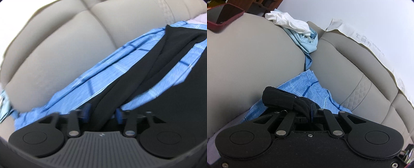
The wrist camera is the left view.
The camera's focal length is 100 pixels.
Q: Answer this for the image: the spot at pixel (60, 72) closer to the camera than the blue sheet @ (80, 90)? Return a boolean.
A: false
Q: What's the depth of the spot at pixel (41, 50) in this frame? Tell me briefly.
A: I'd say 14.0in.
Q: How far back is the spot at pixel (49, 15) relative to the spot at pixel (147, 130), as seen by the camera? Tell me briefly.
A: Close to 10.3in.
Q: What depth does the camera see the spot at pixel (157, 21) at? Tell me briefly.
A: The camera is 13.6in from the spot at pixel (157, 21).
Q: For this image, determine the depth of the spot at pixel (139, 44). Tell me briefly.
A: About 13.6in.
